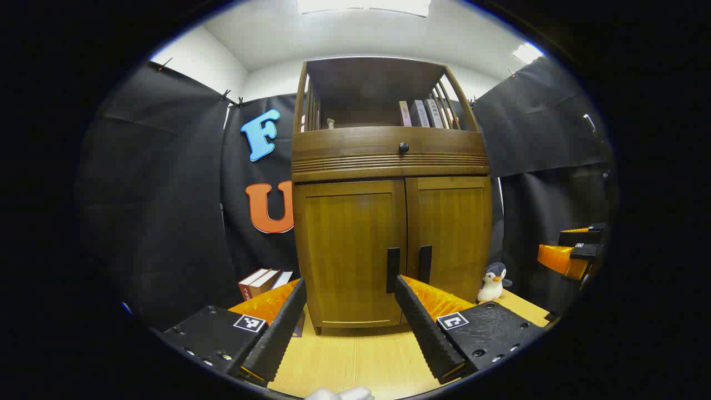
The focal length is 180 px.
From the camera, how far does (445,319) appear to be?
0.065 m

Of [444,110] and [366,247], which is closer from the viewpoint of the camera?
[366,247]

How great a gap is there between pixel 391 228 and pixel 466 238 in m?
0.219

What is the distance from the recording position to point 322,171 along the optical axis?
1.313 ft

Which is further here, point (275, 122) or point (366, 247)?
point (275, 122)

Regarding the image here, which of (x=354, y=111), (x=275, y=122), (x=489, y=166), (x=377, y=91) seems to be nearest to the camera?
(x=489, y=166)

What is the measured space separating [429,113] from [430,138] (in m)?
0.319

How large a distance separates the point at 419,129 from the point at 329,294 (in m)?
0.542

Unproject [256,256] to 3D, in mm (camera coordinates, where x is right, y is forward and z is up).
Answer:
(-517, 818, -331)

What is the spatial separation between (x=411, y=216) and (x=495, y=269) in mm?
455

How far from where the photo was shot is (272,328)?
2.56 inches

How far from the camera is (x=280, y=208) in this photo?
0.839m

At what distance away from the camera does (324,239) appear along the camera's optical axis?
0.402 metres

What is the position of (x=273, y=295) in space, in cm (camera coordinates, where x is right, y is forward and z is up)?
(-5.9, 10.6, -7.9)

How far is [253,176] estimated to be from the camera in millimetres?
834

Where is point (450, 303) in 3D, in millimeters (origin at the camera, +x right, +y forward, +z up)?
(65, 87, -76)

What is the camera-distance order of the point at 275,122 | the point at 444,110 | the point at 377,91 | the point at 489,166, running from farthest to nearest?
the point at 275,122
the point at 377,91
the point at 444,110
the point at 489,166

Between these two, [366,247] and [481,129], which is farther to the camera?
[481,129]

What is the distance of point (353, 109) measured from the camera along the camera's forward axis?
74.8cm

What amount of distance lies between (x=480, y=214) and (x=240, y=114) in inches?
52.13

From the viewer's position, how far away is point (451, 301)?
8.7cm

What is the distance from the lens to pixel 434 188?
0.399 m

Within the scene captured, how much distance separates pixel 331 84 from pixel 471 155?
24.50 inches
